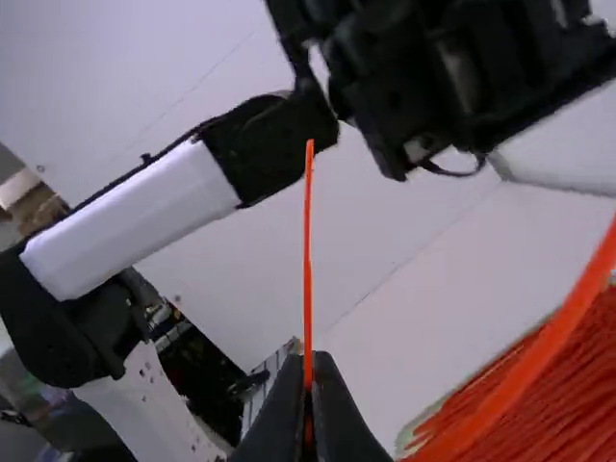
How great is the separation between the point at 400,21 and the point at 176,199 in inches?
7.10

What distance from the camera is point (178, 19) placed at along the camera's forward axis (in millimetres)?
719

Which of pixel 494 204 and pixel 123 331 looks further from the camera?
pixel 494 204

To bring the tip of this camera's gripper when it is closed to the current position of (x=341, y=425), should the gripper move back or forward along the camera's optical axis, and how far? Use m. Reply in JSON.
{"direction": "back", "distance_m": 0.035}

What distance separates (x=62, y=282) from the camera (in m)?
0.282

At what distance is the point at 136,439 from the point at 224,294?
19.97 inches

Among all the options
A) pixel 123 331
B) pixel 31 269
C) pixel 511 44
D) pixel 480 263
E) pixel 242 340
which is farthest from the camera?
pixel 242 340

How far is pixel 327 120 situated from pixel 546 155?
0.659m

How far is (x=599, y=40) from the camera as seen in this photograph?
13.5cm

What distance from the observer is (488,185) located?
87.3 centimetres

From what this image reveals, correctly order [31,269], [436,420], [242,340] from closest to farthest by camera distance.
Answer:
[31,269]
[436,420]
[242,340]

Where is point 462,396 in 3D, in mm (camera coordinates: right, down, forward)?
(205, 215, 502)

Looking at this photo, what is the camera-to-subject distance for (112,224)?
269mm

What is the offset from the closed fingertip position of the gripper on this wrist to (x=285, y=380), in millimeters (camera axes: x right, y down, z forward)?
(-6, -5, -19)

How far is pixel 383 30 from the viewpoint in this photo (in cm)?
12.9

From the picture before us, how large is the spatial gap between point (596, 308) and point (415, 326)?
0.291m

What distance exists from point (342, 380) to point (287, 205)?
0.759 m

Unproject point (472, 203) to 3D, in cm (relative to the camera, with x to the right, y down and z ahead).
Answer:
(37.9, -7.5, 87.7)

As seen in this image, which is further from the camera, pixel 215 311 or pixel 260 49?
pixel 215 311

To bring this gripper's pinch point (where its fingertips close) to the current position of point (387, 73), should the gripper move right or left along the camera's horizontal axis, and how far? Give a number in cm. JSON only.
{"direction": "right", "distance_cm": 2.8}

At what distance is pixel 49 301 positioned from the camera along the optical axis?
0.284m

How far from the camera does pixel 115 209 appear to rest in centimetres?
26.6

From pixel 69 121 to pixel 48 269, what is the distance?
59.2 cm

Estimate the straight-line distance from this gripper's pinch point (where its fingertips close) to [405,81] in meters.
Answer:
0.111

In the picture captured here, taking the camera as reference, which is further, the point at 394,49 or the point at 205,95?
the point at 205,95

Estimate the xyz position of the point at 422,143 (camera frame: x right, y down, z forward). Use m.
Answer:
(0.047, -0.038, 0.157)

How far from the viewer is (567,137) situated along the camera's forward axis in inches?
24.67
